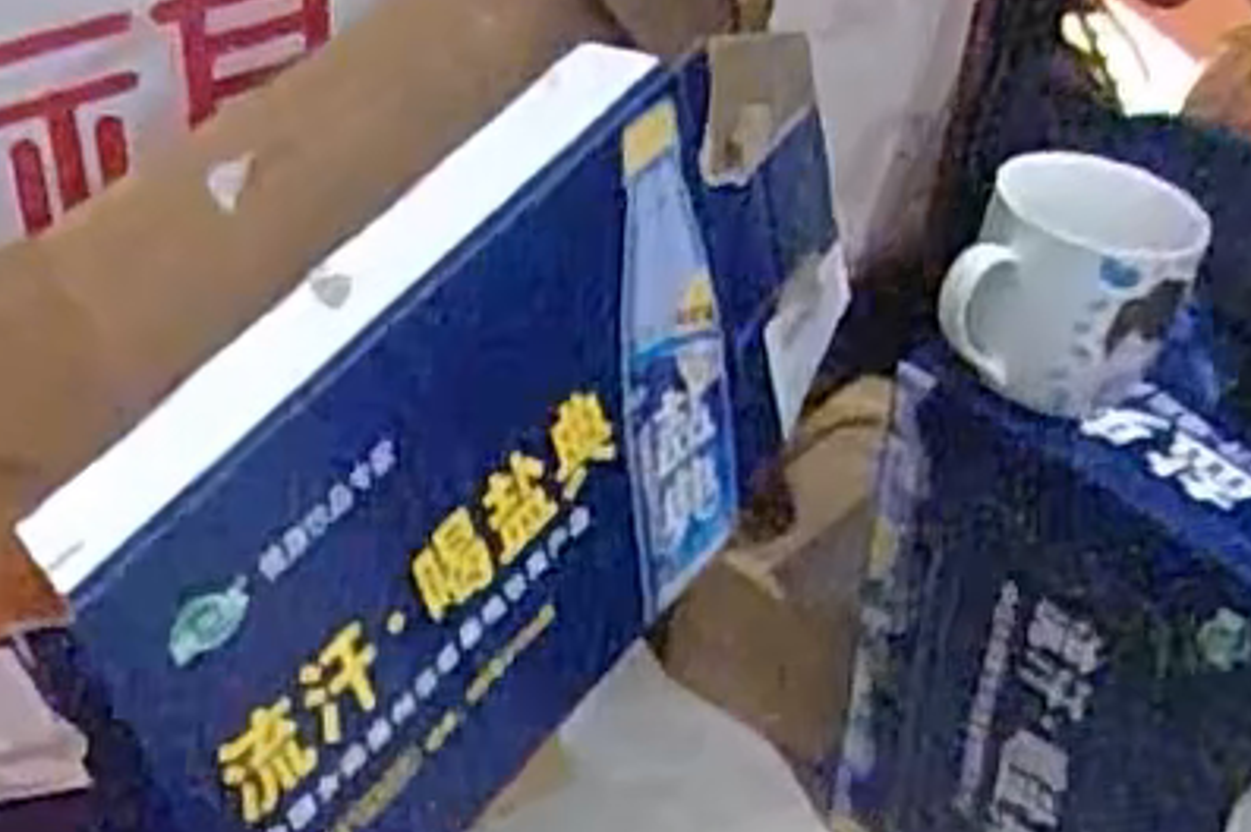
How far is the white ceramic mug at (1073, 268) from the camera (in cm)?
75.0
